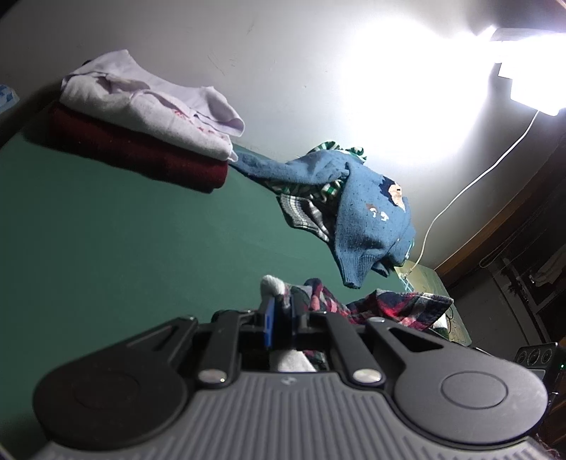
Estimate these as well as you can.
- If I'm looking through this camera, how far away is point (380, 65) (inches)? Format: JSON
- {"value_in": 18.6}
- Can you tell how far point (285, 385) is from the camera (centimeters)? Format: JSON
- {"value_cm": 5.7}
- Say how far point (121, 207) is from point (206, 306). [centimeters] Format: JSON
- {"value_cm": 14.6}
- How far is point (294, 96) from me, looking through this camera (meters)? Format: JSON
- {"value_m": 0.497}
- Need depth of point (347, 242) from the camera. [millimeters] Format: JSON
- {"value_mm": 472}
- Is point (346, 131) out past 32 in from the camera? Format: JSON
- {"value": false}
